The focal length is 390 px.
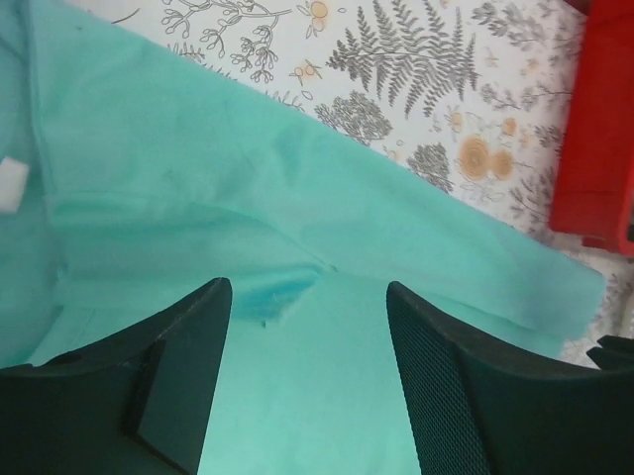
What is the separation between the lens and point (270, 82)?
0.27 meters

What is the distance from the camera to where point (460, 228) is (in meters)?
0.36

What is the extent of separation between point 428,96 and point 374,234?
5.00 inches

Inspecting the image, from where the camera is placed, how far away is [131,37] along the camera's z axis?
0.22 metres

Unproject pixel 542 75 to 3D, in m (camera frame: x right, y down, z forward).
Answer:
(0.239, -0.170, 0.394)

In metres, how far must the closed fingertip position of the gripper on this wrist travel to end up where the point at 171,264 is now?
0.13

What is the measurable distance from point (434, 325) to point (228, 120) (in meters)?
0.20

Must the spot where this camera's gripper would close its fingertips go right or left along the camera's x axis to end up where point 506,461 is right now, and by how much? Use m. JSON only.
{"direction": "right", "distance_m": 0.033}

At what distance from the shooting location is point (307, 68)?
27.6 centimetres

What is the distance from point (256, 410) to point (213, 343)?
0.18 meters

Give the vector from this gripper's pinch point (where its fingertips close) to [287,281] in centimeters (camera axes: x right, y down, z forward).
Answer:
(-1.5, 1.2, 13.8)

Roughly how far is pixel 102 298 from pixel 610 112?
471 millimetres

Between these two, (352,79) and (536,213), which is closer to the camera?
(352,79)

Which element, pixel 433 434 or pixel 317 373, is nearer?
pixel 433 434

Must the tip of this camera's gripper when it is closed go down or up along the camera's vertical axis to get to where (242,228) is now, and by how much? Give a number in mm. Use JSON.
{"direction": "up", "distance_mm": 27}

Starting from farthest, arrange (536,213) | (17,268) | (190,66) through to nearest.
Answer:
(536,213), (190,66), (17,268)

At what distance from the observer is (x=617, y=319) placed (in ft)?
1.72

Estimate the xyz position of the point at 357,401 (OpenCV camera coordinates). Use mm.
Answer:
(41, 137, 330)

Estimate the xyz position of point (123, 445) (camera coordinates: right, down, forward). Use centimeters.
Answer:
(-3.3, 3.6, 6.8)

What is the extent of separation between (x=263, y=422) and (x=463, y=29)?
0.37m

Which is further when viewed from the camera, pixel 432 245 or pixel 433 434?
pixel 432 245

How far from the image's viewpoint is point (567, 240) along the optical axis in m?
0.45

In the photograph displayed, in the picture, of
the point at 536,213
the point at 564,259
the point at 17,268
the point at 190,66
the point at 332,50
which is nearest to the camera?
the point at 17,268

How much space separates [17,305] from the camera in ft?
0.70

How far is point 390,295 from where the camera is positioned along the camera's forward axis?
13.9cm

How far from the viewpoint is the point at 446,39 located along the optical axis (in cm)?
33.0

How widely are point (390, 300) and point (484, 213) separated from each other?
28.3 centimetres
